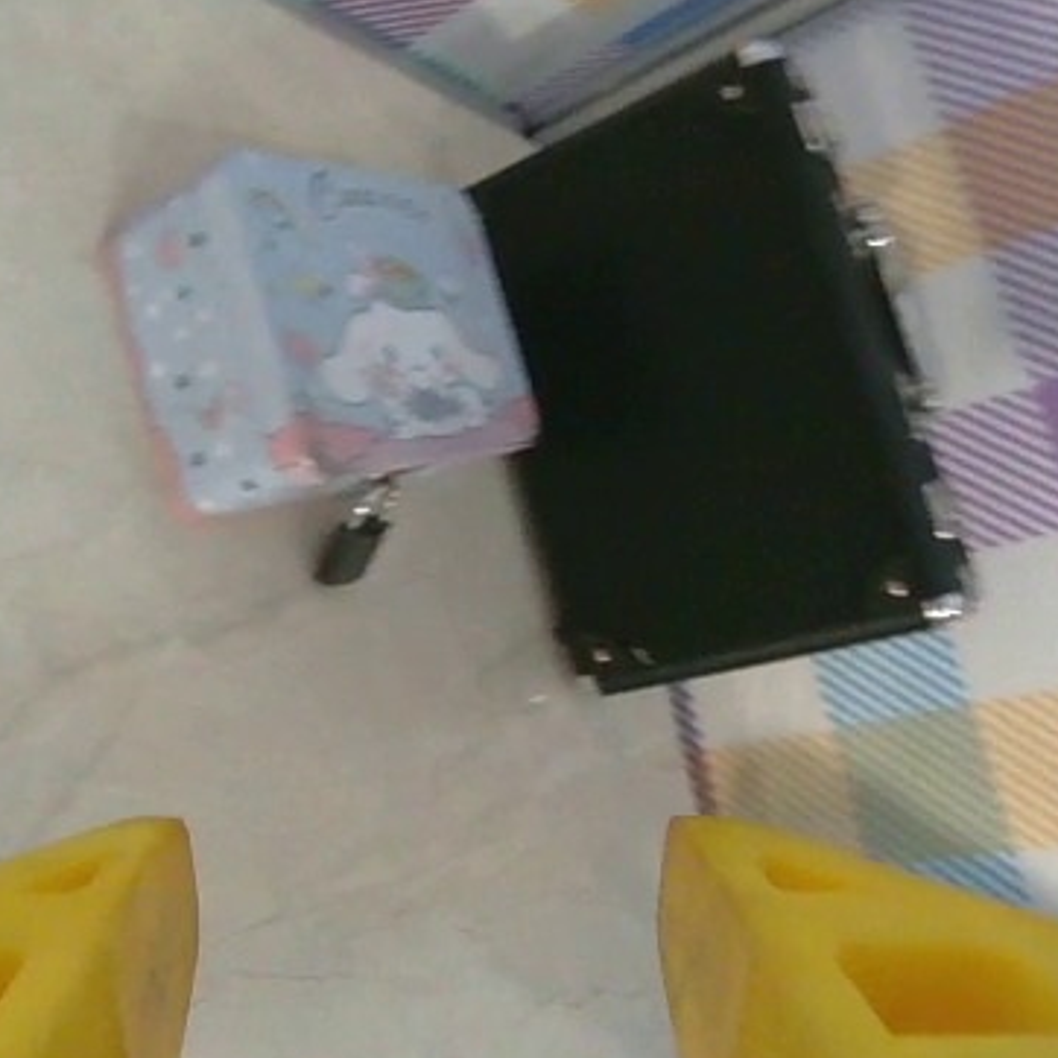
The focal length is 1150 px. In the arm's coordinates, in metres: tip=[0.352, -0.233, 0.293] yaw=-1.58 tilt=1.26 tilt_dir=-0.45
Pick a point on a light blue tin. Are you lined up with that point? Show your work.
Light blue tin: pixel (320, 360)
Spot straight below the gripper: left of the image
Error right in the image ≈ 0.170 m
Error up in the image ≈ 0.242 m
Image right, in the arm's axes = (cos(yaw), sin(yaw)) = (cos(-1.58), sin(-1.58)) = (-0.009, -1.000)
Image up, in the arm's axes = (-sin(yaw), cos(yaw)) = (1.000, -0.009)
Move = error right * image right + error up * image up = 0.170 * (-0.009, -1.000) + 0.242 * (1.000, -0.009) = (0.240, -0.172) m
New position = tip + move = (0.352, -0.233) + (0.240, -0.172) = (0.592, -0.405) m
Length of the move = sqrt(0.240^2 + (-0.172)^2) = 0.295 m
Lined up (within 0.02 m)? 0.295 >= 0.02, so no
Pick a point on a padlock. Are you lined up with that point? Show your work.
Padlock: pixel (355, 536)
Spot straight below the gripper: left of the image
Error right in the image ≈ 0.249 m
Error up in the image ≈ 0.218 m
Image right, in the arm's axes = (cos(yaw), sin(yaw)) = (cos(-1.58), sin(-1.58)) = (-0.009, -1.000)
Image up, in the arm's axes = (-sin(yaw), cos(yaw)) = (1.000, -0.009)
Move = error right * image right + error up * image up = 0.249 * (-0.009, -1.000) + 0.218 * (1.000, -0.009) = (0.216, -0.251) m
New position = tip + move = (0.352, -0.233) + (0.216, -0.251) = (0.568, -0.484) m
Length of the move = sqrt(0.216^2 + (-0.251)^2) = 0.331 m
Lined up (within 0.02 m)? 0.331 >= 0.02, so no
